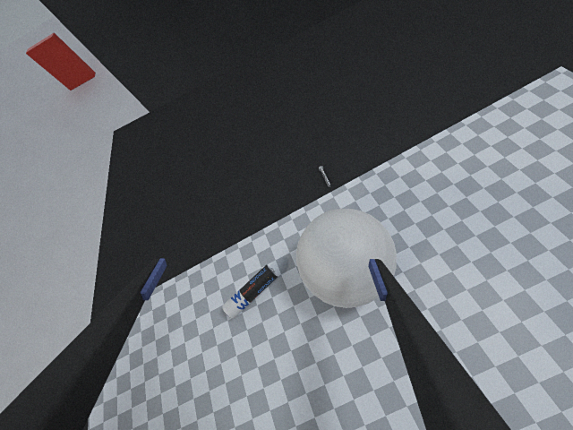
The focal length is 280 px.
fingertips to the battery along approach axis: 58mm
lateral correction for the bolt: Right
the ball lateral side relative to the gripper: Right
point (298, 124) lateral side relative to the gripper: Right
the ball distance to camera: 160mm
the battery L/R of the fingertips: Left
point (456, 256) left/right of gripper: Right
